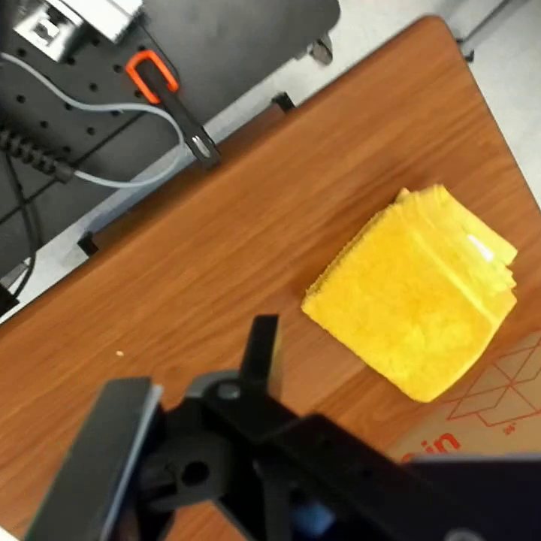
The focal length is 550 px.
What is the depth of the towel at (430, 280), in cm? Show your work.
Actual size ≈ 18.3 cm
Endpoints: (362, 360), (481, 221)
Size in pixels = √((481 − 362)² + (360 − 221)²) = 183 px
Depth = focal length × actual size / size in pixels = 550 × 18.3 / 183 = 55.0 cm
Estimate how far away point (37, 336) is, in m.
0.473
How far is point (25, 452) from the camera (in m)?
0.498
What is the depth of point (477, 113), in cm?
50.8
